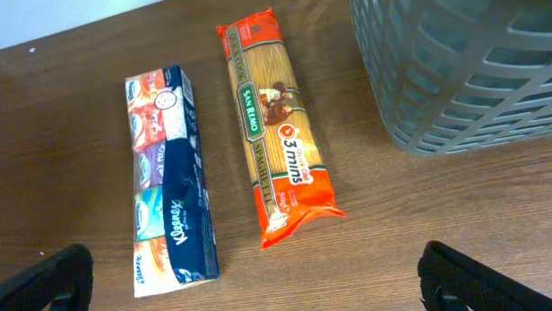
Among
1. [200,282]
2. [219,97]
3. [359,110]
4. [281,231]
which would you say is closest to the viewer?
[281,231]

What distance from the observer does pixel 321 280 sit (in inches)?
11.96

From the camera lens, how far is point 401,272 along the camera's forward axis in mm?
292

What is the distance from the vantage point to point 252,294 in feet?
1.025

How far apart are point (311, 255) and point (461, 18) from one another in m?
0.259

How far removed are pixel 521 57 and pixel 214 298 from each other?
328 millimetres

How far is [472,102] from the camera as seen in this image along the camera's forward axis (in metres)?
0.169

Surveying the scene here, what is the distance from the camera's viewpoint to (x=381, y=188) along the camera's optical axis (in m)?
0.323

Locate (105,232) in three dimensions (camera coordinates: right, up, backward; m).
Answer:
(-0.220, -0.100, -0.371)

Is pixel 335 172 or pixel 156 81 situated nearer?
pixel 335 172

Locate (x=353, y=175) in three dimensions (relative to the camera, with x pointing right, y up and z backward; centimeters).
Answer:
(8.9, -2.3, -33.4)

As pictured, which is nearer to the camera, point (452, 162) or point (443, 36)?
point (443, 36)

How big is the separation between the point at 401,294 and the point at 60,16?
65.4 centimetres

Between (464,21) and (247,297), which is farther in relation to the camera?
(247,297)

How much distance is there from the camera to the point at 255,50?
0.376 metres

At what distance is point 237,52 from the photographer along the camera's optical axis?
382 mm

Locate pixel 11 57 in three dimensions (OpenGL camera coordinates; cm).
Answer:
(-48.1, 17.7, -52.2)

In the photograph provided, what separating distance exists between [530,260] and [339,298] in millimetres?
185

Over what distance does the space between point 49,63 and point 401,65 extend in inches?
22.68

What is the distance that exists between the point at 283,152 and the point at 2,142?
468mm

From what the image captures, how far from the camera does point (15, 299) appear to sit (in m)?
0.063

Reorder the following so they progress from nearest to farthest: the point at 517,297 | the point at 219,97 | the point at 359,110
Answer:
the point at 517,297, the point at 359,110, the point at 219,97

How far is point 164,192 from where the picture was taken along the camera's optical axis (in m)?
0.305
